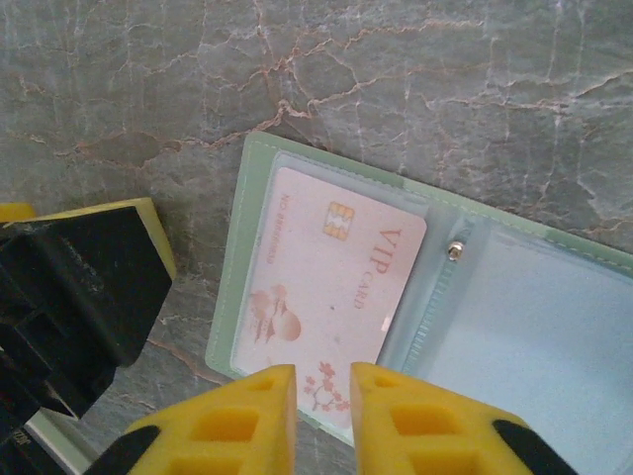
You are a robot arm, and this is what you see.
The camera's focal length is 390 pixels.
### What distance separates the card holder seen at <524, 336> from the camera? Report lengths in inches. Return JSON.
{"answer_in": 4.5}

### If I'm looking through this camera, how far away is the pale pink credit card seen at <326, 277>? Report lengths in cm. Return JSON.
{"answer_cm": 13.4}

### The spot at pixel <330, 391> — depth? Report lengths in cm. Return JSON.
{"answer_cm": 14.3}

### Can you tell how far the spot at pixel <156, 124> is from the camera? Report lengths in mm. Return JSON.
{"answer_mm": 171}

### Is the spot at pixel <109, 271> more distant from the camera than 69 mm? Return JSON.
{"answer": true}

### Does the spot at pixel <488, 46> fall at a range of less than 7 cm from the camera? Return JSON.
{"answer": false}

